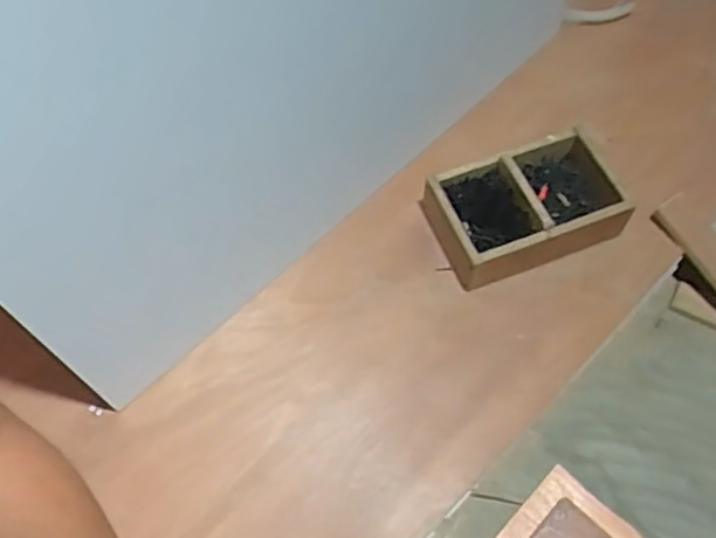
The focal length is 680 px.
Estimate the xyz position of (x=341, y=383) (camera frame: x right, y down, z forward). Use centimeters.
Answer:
(-3.2, 21.4, 128.2)

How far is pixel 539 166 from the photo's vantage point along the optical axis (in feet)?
4.807

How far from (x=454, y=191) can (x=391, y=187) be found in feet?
0.462

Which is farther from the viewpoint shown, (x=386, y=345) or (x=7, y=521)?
(x=386, y=345)

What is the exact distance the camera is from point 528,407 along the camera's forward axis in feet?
4.095

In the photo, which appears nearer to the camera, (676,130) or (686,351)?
(686,351)

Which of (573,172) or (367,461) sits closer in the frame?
(367,461)

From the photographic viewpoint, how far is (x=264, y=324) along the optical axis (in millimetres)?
1320

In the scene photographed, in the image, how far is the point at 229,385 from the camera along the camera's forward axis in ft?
4.169

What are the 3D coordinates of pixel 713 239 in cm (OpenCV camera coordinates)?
(77.6, -6.5, 149.0)

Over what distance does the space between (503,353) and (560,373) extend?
110mm

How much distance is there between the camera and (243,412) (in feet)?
4.107

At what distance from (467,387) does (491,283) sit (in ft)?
0.729

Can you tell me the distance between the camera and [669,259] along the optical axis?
1434 millimetres

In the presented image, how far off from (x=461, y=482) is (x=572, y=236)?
52.0 cm

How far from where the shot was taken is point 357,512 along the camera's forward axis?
1.160m

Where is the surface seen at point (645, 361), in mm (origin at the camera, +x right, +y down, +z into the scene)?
(583, 189, 1384)

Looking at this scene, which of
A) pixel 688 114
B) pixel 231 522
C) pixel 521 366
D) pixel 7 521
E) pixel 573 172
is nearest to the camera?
pixel 7 521

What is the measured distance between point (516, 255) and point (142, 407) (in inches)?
29.80

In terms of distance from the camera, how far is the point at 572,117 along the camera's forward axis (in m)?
1.606

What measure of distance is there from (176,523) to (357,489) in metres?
0.312

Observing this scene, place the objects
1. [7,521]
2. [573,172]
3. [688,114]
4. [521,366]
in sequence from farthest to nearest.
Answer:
[688,114], [573,172], [521,366], [7,521]

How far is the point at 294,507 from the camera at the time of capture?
1.164 m
